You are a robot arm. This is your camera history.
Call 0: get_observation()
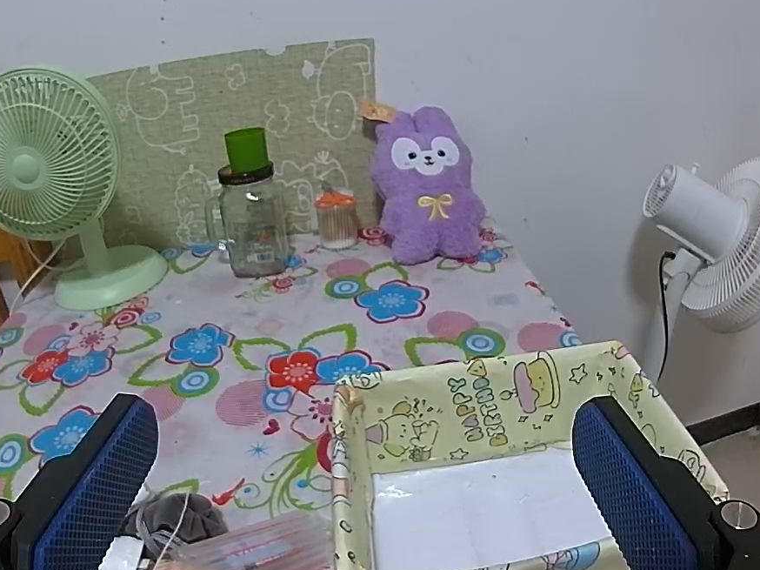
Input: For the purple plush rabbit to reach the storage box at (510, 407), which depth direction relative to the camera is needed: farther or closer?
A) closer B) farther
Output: A
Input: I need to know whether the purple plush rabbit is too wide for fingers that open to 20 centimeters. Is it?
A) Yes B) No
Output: B
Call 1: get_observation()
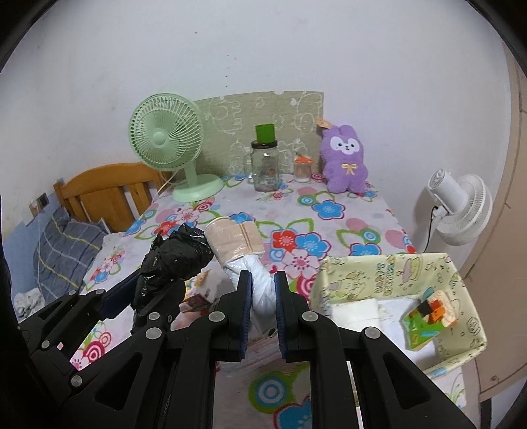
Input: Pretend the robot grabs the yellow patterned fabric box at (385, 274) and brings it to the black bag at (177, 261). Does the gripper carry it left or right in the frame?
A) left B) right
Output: A
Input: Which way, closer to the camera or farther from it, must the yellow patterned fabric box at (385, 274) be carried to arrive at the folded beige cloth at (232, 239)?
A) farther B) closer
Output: B
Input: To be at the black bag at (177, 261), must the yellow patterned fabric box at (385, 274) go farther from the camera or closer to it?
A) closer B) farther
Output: A
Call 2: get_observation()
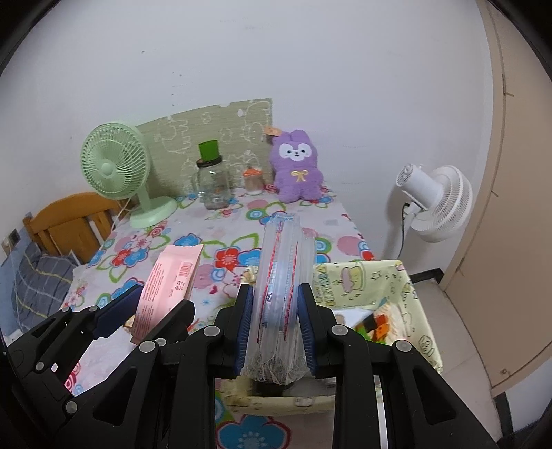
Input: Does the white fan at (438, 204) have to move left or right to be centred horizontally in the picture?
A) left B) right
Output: A
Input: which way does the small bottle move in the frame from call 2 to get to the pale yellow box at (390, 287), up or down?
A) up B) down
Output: B
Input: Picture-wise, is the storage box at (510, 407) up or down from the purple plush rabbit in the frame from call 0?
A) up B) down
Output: B
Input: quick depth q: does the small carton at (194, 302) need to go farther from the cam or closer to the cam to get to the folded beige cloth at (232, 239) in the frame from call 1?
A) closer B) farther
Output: A
